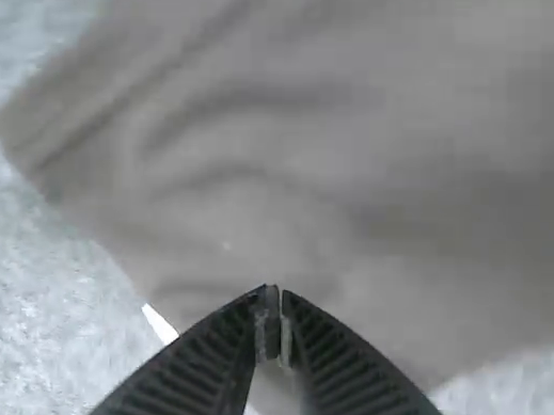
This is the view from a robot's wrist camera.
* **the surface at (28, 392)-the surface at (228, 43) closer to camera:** The surface at (228, 43).
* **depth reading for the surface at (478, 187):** 157 millimetres.
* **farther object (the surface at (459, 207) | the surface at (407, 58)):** The surface at (459, 207).
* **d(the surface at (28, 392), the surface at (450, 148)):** 215 millimetres.
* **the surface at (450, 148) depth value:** 152 millimetres.
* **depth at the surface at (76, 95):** 156 millimetres.
